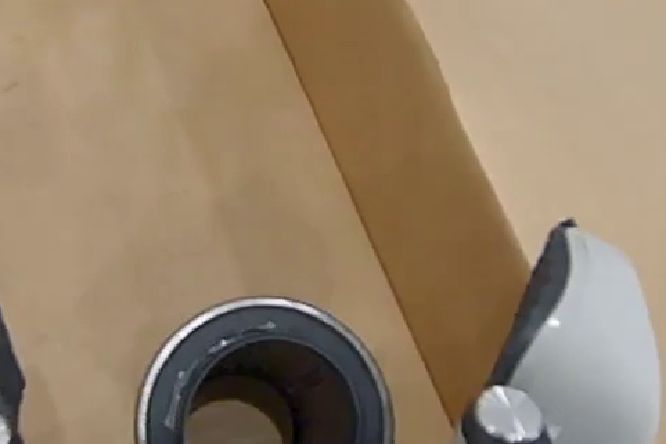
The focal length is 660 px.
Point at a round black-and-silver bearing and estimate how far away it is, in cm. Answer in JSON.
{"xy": [227, 353], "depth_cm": 13.9}
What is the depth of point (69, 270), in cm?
20.5
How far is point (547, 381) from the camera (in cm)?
9.1
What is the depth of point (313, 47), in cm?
21.6
